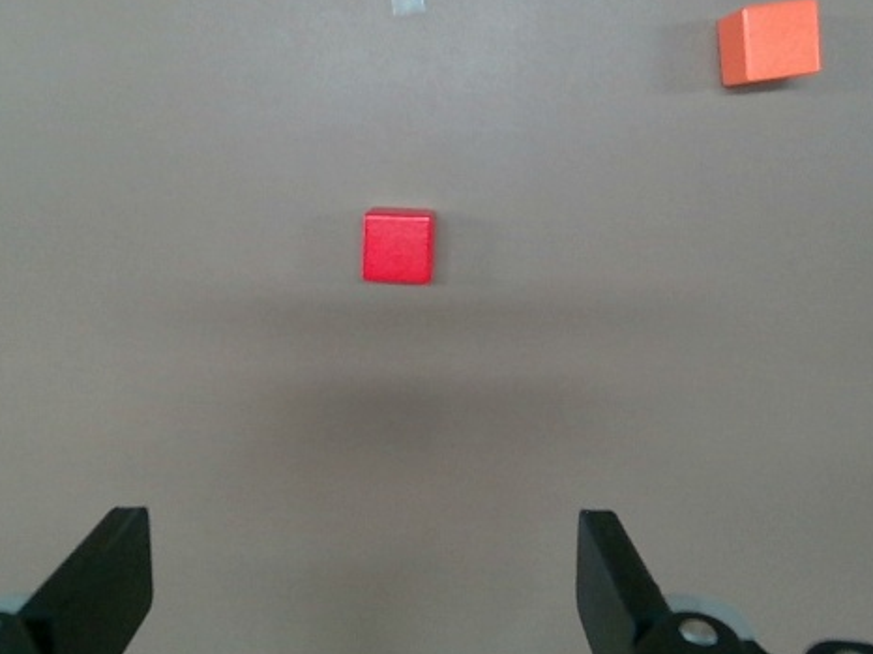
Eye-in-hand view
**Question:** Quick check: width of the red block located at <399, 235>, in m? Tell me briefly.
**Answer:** Approximately 0.049 m.

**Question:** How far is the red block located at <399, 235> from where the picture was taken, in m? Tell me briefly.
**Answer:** 0.517 m or so.

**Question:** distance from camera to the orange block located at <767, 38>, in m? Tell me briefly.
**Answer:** Maybe 0.486 m.

